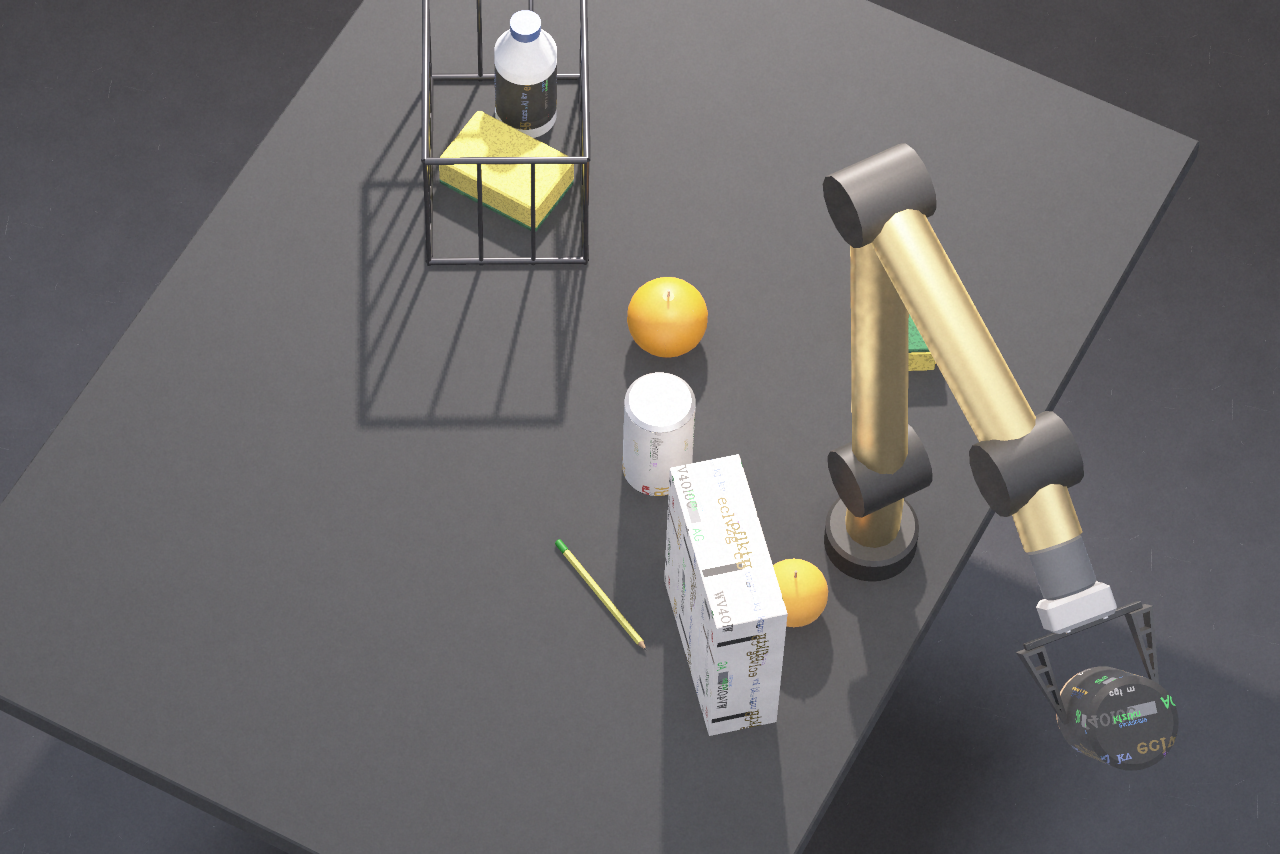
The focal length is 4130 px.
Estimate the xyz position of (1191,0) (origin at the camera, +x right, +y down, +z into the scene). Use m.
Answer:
(0.673, -0.520, 5.041)

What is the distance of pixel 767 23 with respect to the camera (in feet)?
13.845

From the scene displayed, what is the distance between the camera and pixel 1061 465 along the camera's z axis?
11.339 feet

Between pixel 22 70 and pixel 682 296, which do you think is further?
pixel 22 70

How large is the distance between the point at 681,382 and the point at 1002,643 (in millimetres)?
850

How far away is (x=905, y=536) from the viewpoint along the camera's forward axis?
3.857 metres

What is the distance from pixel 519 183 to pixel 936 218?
415mm

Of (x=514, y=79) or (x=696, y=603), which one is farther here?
(x=514, y=79)

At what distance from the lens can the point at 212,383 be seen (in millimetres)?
3973

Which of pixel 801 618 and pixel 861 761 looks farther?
pixel 861 761

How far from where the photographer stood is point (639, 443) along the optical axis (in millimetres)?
3841

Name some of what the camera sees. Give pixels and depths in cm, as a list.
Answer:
- can (657, 431): 381.4 cm
- bottle (526, 76): 404.9 cm

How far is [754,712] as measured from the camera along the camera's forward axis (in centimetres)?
376.2

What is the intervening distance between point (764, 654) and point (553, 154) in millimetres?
652

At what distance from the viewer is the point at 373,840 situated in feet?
12.193

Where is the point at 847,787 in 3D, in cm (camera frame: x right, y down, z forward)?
(22.4, 38.9, 445.7)

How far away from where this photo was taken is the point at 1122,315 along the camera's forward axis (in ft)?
15.721

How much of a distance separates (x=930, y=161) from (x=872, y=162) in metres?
0.665
